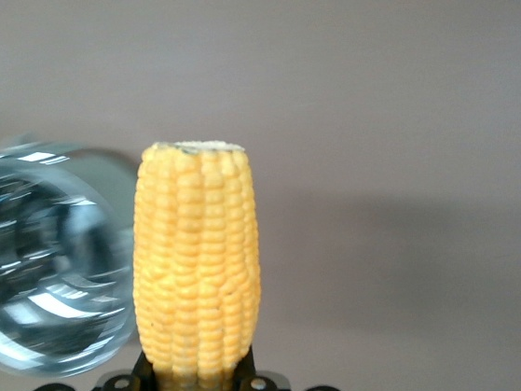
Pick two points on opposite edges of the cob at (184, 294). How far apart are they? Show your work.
Actual span ≈ 4.4 cm
Endpoints: (133, 294), (259, 294)
Span in pixels = 259 − 133 = 126 px
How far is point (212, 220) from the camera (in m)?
0.110
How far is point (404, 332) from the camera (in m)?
0.446
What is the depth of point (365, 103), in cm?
38.4
